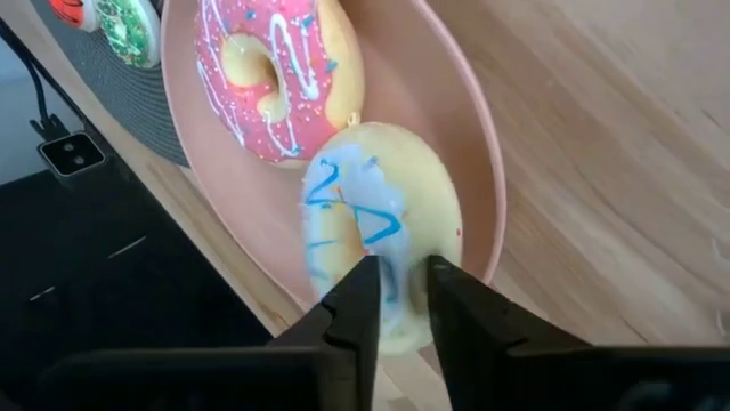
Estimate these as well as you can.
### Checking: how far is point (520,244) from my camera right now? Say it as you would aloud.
Fifteen centimetres

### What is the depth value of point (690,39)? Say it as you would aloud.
Nine centimetres

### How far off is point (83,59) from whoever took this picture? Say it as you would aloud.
Thirty-two centimetres

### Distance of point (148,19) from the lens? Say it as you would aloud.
Twenty-two centimetres

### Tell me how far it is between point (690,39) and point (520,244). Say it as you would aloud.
Nine centimetres

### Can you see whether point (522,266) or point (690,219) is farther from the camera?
Point (522,266)

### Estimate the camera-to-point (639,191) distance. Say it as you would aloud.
Twelve centimetres

